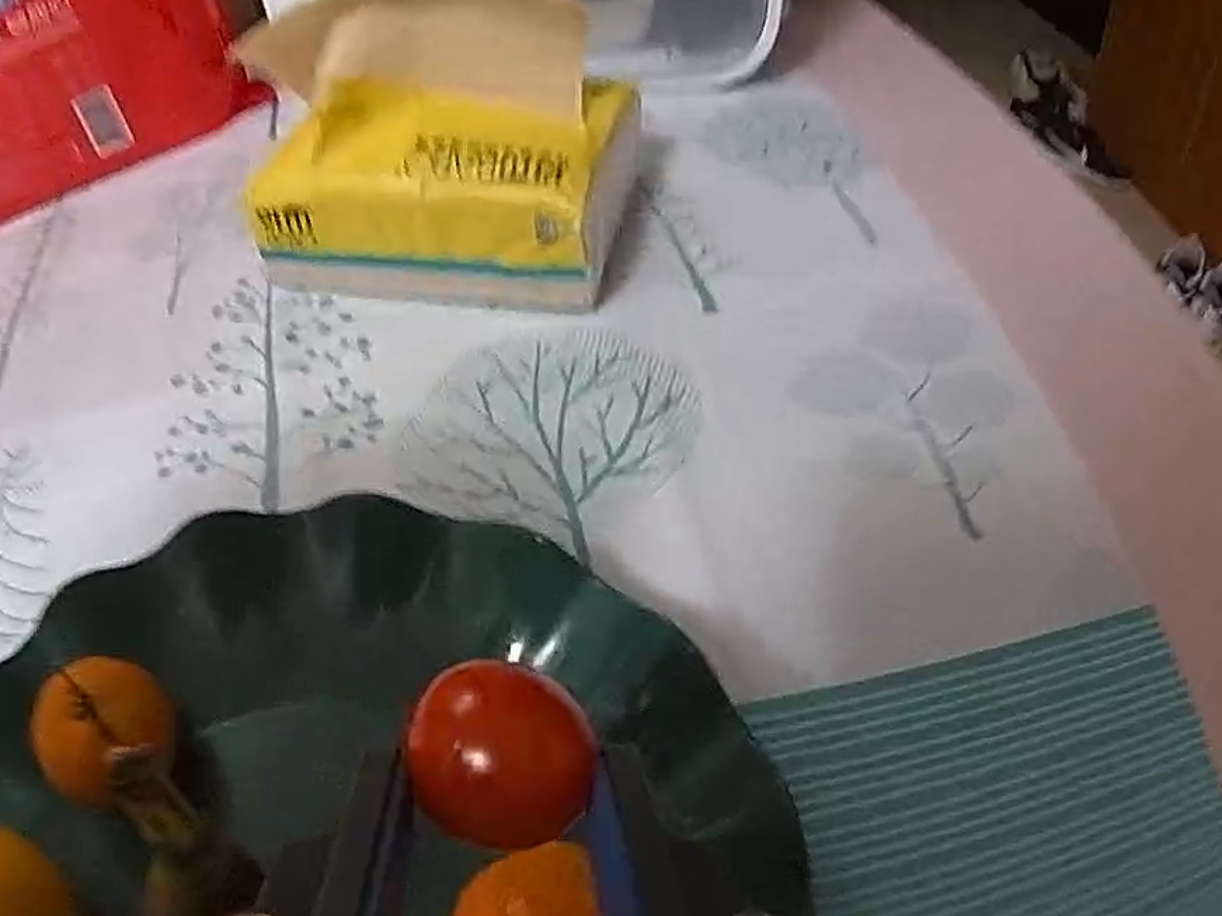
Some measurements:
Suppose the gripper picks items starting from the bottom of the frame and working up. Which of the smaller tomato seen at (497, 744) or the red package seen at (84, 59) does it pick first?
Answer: the smaller tomato
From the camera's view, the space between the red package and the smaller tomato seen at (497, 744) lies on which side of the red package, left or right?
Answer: right
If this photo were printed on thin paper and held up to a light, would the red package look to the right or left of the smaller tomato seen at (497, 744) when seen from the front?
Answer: left
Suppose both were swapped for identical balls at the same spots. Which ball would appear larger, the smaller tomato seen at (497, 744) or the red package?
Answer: the smaller tomato
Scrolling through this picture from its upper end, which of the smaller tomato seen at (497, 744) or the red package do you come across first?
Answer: the red package
